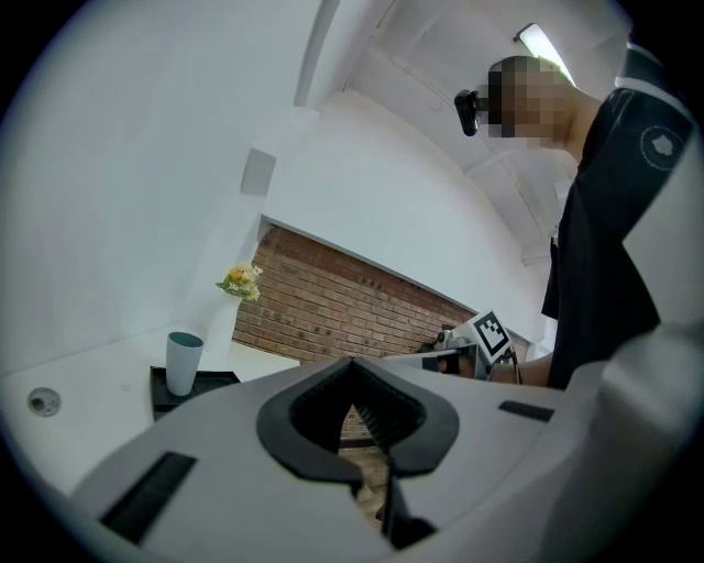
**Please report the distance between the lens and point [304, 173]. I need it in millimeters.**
901 millimeters

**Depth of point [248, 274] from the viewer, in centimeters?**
53.3 centimeters

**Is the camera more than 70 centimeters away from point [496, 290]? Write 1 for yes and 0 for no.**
1

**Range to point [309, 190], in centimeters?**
90.8 centimeters

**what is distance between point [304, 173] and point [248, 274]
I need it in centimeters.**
74.2 centimeters

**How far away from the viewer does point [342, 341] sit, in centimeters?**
104.9 centimeters

